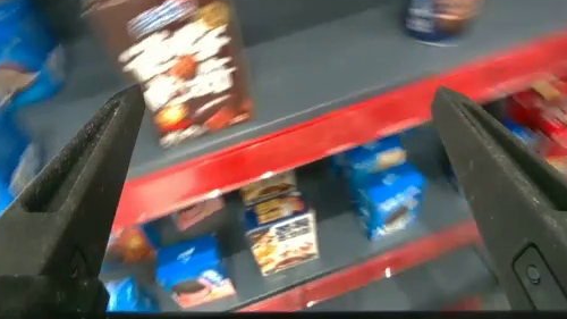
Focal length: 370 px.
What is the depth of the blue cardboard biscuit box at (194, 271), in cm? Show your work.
Real span ≈ 9.5 cm
Edge pixels: (159, 282), (221, 264)
Apparent span = sqrt((221 - 159)^2 + (282 - 264)^2) = 65 px
Depth = focal length * real span / apparent span = 370 * 9.5 / 65 = 54.1 cm
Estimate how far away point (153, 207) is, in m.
0.34
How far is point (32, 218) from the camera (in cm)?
7.4
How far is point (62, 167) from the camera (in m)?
0.09
